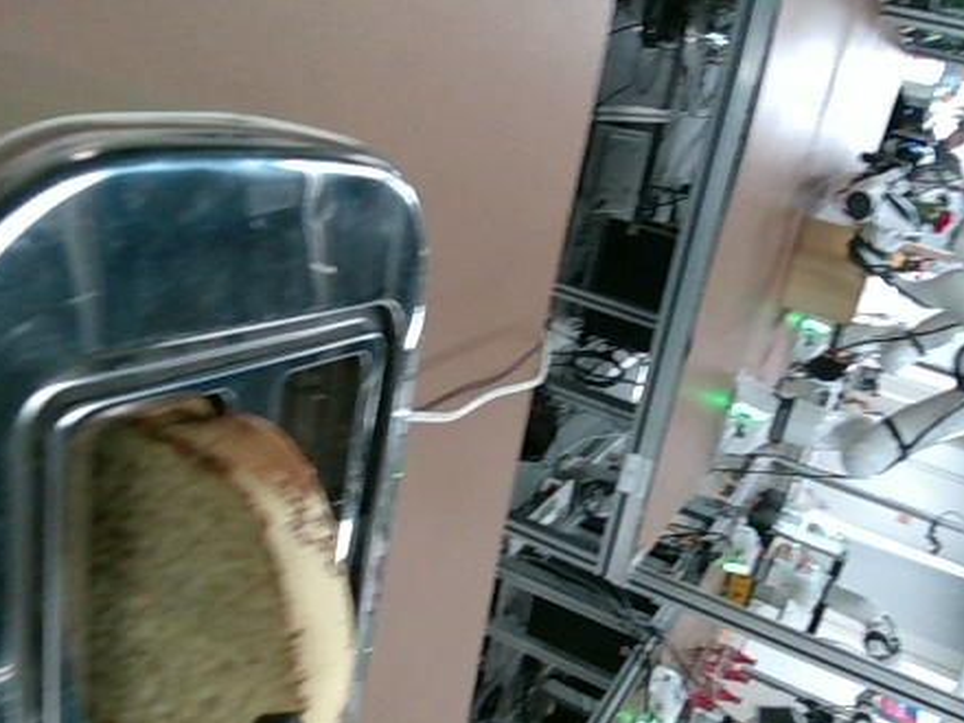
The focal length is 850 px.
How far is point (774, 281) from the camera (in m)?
2.059
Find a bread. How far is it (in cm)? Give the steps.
Position in the image: (200, 594)
Edge pixels: (80, 606), (352, 595)
Apparent size = √((352 − 80)² + (606 − 595)²) = 272 px
Real size ≈ 5.5 cm
Distance = focal length × real size / apparent size = 850 × 5.5 / 272 = 17.2 cm
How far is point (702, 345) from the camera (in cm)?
154.7
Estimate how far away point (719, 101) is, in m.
1.297
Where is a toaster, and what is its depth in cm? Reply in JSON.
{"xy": [167, 264], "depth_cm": 16.0}
